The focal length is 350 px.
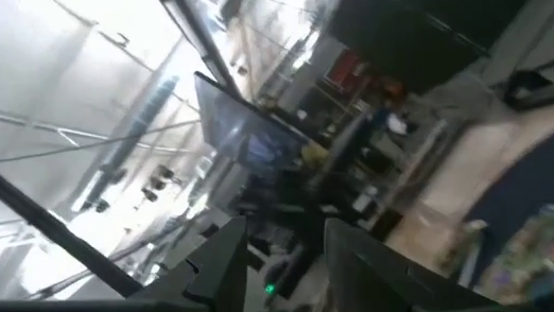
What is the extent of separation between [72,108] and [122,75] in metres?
0.610

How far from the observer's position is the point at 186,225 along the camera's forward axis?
16.184 ft

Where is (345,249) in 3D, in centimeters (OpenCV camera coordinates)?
(1.7, 2.4, 8.7)

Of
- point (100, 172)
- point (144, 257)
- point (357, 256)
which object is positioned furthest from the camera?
point (144, 257)

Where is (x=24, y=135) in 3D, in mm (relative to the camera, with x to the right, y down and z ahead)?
(-1864, -154, 2426)

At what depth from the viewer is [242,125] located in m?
1.291

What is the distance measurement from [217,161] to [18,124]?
2.859 metres

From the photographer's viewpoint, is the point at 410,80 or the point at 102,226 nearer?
the point at 102,226

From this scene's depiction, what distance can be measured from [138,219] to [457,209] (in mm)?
4608

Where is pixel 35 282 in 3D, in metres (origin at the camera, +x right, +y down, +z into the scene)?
(-2.393, 1.256, 3.192)

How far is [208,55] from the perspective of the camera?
12.487 ft

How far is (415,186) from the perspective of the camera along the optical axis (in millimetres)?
773

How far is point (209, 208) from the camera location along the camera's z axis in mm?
5075

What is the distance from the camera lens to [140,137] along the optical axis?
3914 mm

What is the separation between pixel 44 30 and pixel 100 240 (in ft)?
9.362

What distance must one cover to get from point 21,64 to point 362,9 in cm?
363.7

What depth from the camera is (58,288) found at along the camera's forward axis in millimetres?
3478

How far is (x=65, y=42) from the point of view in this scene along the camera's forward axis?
7.737 feet

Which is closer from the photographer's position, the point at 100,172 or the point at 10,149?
the point at 10,149

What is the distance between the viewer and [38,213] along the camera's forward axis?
0.733 metres

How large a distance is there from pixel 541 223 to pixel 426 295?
422mm

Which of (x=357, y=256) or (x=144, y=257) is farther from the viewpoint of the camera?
(x=144, y=257)

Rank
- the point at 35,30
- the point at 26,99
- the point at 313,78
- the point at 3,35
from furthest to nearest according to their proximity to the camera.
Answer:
1. the point at 313,78
2. the point at 26,99
3. the point at 35,30
4. the point at 3,35
